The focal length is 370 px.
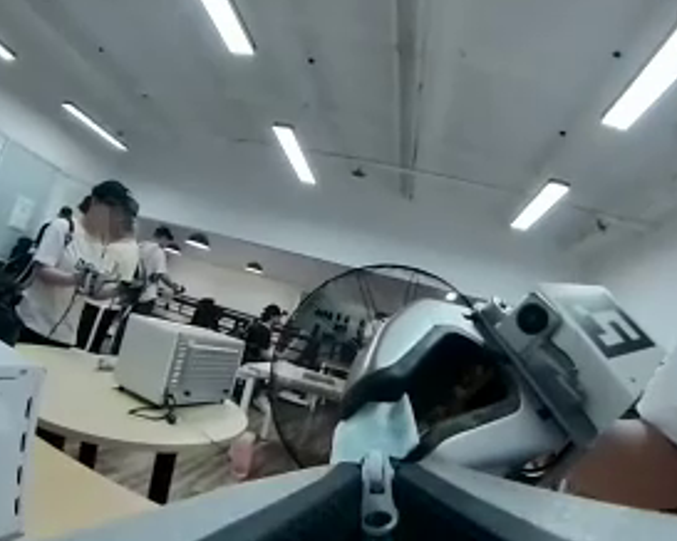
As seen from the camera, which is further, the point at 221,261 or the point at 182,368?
the point at 221,261

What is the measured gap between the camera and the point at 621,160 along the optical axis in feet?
10.01

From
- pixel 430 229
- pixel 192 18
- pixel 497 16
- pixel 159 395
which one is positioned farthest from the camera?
pixel 430 229

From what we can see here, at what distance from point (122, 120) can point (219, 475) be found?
581.7 cm

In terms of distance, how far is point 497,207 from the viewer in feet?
16.44

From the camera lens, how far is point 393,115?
4.11 metres

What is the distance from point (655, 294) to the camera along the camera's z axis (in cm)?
293.5

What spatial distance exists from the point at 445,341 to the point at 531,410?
57mm

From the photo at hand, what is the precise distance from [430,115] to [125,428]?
12.305 feet

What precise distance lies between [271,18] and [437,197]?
10.769ft

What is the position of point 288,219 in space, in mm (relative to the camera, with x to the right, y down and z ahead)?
(-746, -763, 5588)

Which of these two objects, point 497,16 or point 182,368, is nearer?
point 182,368

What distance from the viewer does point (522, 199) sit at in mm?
4413

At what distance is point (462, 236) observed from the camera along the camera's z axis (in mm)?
5234

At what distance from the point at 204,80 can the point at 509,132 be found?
3701 mm

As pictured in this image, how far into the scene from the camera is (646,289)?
311.4cm

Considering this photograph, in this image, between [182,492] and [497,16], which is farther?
[497,16]

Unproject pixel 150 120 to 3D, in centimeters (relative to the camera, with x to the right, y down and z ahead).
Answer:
(-320.2, -252.3, 584.1)

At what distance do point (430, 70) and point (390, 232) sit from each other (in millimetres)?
2687

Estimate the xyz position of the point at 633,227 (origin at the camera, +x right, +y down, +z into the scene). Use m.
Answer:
(3.367, -0.526, 3.534)

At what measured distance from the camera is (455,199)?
204.93 inches

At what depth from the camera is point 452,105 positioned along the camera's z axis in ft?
11.14

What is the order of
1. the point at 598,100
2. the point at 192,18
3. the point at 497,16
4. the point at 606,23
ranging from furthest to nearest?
the point at 192,18 > the point at 598,100 > the point at 497,16 > the point at 606,23
